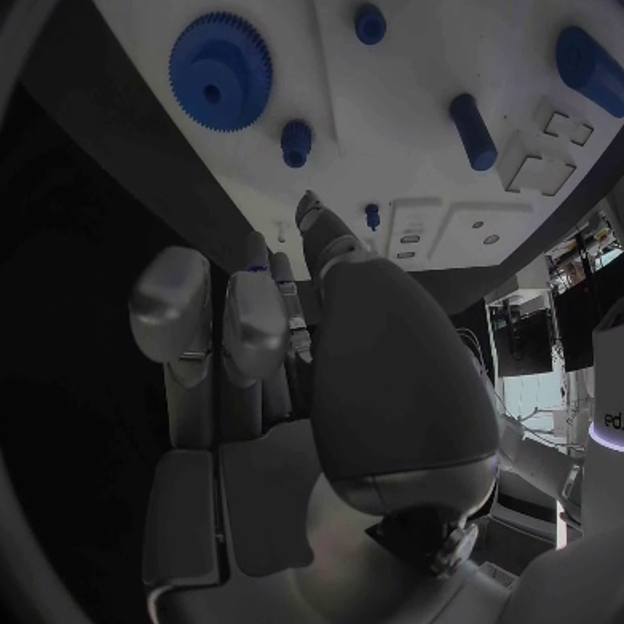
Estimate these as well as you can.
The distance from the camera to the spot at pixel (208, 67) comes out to 7cm.
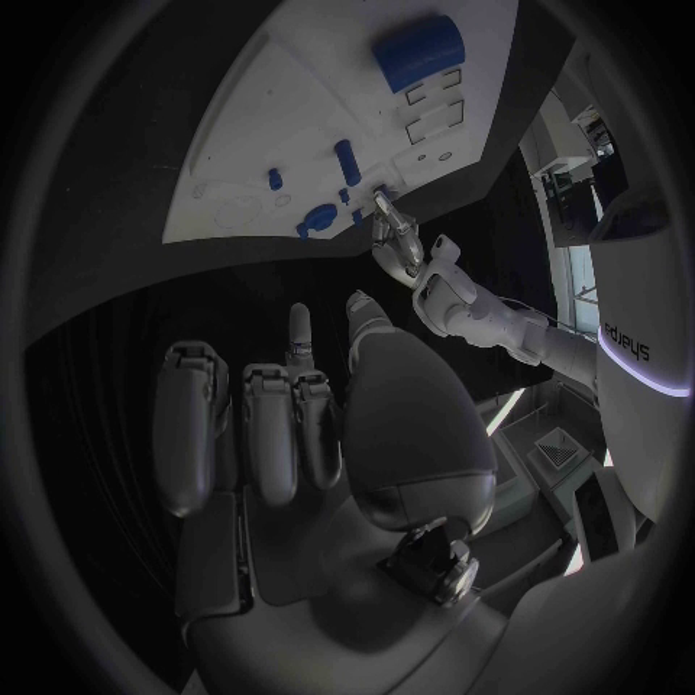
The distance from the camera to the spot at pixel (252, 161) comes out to 13cm.
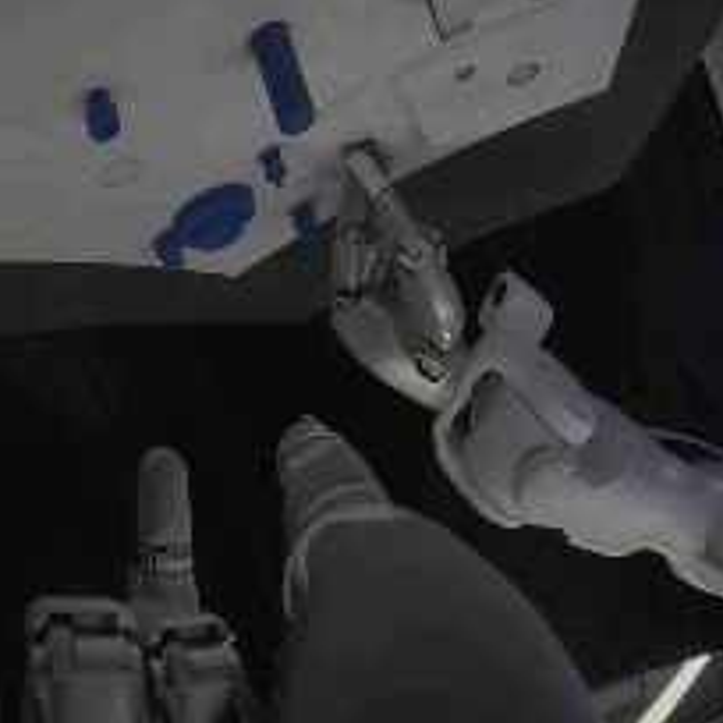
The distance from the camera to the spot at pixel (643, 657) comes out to 117cm.
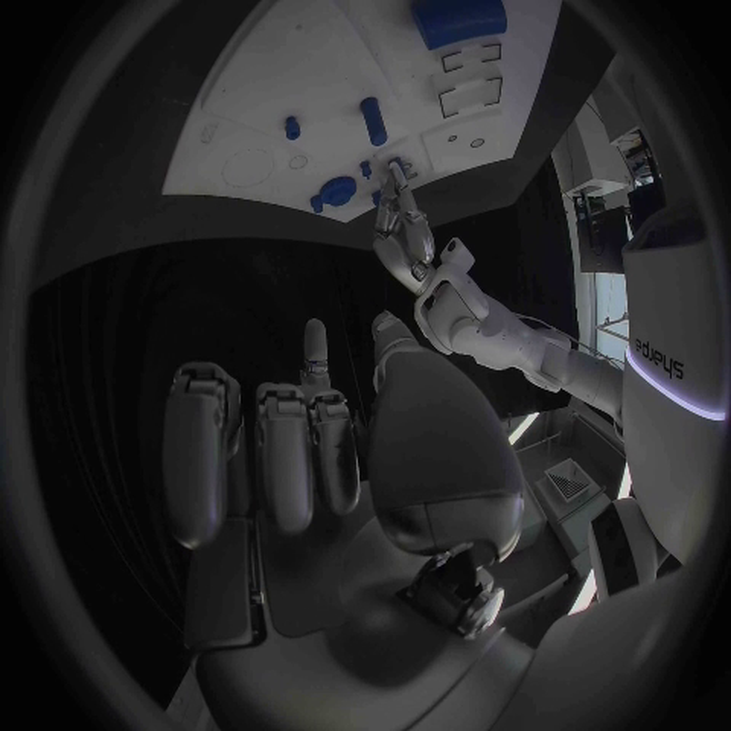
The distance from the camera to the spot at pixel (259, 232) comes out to 34cm.
